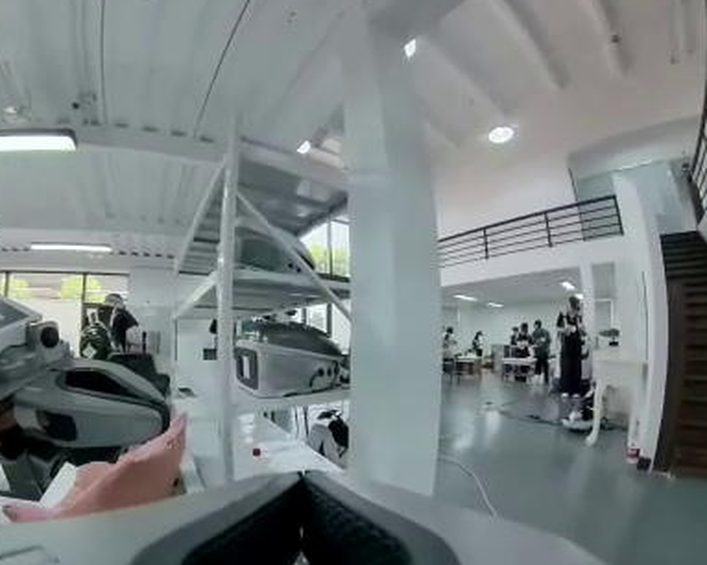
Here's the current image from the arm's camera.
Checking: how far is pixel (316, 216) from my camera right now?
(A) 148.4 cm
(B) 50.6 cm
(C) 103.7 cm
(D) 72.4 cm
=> (A) 148.4 cm
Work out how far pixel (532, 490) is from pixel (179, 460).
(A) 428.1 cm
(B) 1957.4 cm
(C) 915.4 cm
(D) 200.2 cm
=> (D) 200.2 cm
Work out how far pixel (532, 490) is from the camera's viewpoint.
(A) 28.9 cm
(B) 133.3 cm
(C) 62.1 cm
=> (B) 133.3 cm
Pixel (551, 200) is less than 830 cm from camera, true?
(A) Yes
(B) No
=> (A) Yes
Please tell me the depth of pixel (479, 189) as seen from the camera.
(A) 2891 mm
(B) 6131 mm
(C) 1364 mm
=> (B) 6131 mm
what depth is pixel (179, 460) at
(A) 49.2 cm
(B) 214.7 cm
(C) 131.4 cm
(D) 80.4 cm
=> (D) 80.4 cm
